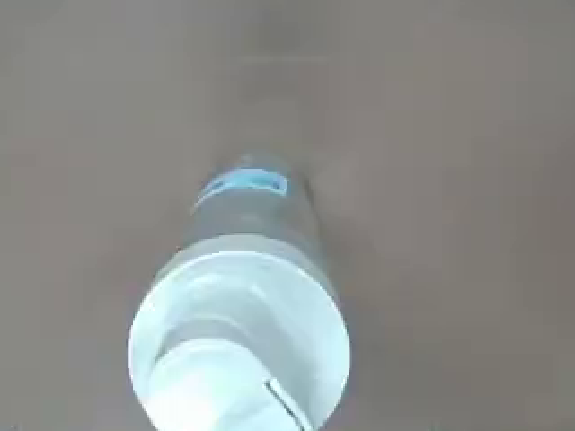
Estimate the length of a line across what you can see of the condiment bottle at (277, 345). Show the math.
Real size ≈ 5.9 cm
Opposite edges: (154, 284), (347, 380)
Size in the image = √((347 − 154)² + (380 − 284)²) = 216 px
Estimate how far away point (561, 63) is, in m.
0.39
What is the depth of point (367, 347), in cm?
42.1
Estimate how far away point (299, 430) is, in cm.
15.8
